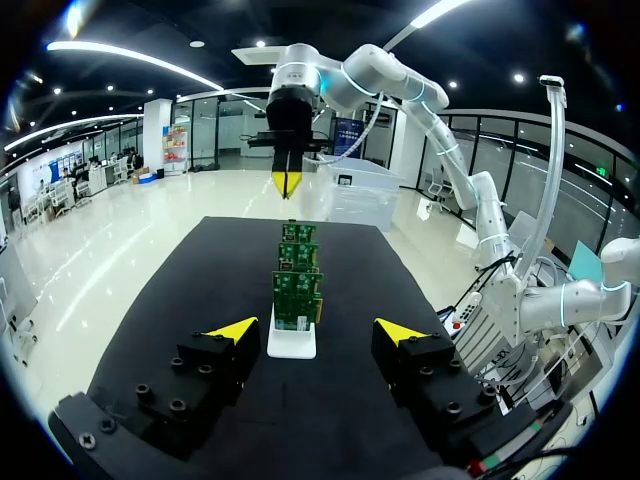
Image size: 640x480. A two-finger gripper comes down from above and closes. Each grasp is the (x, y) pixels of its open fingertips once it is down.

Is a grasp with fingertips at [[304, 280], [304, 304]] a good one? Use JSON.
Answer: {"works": true}

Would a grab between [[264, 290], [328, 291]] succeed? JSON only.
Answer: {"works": true}

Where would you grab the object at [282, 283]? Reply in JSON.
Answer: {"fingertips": [[268, 290], [324, 291]]}

